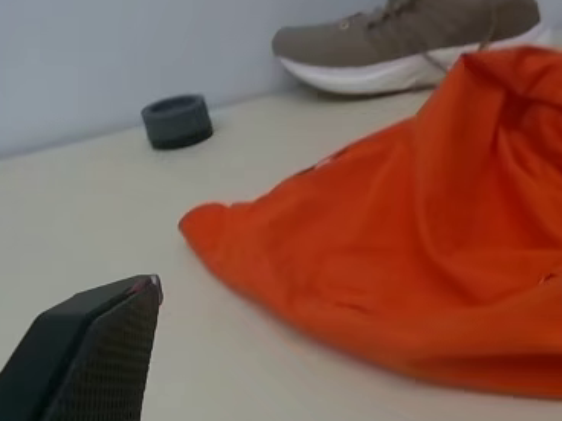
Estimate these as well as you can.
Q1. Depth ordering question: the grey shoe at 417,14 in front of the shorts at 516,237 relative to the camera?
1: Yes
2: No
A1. 2: No

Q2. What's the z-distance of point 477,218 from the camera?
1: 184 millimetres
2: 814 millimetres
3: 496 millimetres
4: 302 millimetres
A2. 4: 302 millimetres

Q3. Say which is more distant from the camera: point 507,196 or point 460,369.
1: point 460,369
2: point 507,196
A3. 2: point 507,196

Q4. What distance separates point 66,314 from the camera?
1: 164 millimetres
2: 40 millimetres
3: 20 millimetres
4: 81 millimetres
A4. 4: 81 millimetres

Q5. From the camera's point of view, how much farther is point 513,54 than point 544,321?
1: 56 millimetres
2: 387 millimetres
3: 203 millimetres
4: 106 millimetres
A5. 4: 106 millimetres

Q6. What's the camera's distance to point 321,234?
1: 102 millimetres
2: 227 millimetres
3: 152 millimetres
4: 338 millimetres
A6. 4: 338 millimetres

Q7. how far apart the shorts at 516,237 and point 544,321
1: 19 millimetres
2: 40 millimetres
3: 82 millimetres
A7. 3: 82 millimetres

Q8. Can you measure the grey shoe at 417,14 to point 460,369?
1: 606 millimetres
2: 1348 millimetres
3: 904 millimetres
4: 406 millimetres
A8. 4: 406 millimetres

